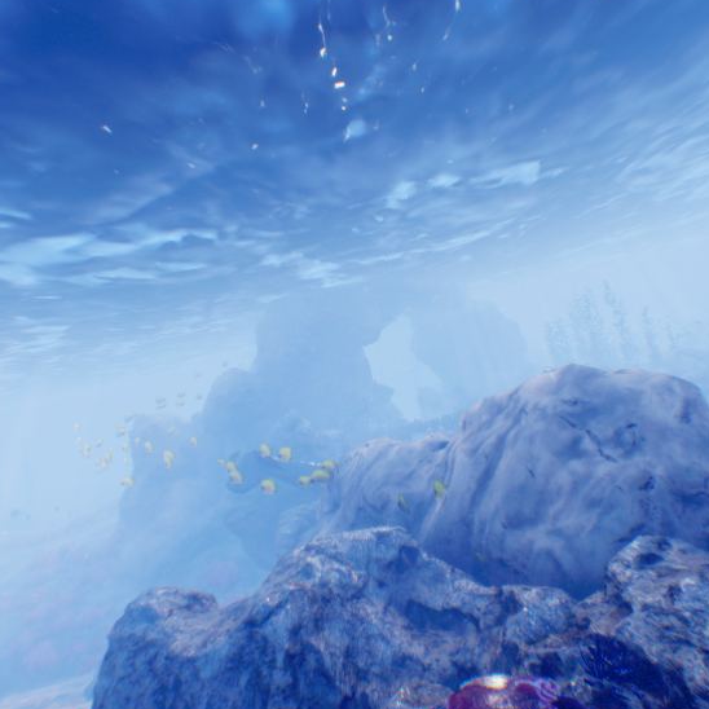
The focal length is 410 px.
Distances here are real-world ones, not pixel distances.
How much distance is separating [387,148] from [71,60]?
7769mm

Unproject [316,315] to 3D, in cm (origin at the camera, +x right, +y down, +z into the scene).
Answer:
(-273, -293, 2981)

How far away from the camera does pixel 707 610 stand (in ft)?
13.4

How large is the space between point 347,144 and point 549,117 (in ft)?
21.2

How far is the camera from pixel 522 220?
78.7ft

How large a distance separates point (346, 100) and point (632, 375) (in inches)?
328

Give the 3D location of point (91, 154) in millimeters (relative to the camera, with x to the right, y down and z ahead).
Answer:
(-5870, -4485, 9135)

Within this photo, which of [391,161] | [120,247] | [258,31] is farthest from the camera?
[120,247]

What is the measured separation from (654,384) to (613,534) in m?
2.64

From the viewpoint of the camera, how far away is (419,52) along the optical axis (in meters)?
8.24

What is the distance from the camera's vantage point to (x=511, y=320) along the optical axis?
4026 cm

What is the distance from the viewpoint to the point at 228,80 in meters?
7.86

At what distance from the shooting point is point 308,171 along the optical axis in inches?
479

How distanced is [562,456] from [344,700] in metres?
4.81

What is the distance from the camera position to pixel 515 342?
1600 inches

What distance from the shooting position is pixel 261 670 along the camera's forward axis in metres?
5.52

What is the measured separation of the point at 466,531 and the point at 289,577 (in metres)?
3.39

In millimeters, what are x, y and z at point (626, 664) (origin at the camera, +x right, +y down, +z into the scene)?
(2579, 2916, 4024)

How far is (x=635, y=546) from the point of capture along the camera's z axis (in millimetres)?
5264

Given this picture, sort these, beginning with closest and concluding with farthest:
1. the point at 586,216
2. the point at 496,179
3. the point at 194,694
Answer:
the point at 194,694 < the point at 496,179 < the point at 586,216

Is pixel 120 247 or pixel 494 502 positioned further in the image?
pixel 120 247

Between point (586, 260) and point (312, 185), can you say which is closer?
point (312, 185)

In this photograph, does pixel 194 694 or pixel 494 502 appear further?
pixel 494 502
